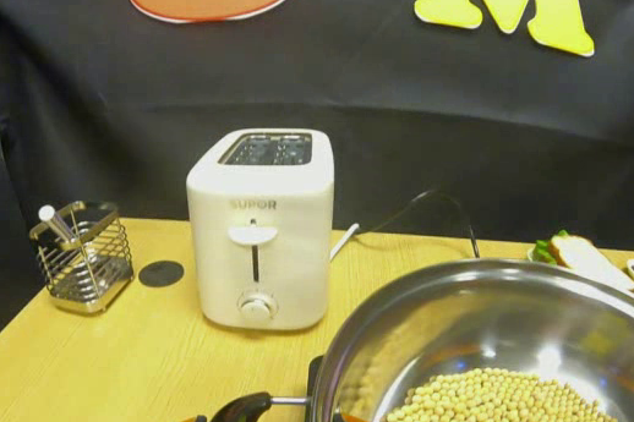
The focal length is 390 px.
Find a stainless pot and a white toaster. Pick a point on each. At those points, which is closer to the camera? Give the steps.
Stainless pot: at (482, 312), depth ≈ 24.0 cm
White toaster: at (260, 184), depth ≈ 26.6 cm
Compare the depths: 24.0 < 26.6
Answer: stainless pot
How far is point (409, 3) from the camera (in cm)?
43.8
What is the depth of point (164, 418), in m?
0.238
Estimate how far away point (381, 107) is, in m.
0.517
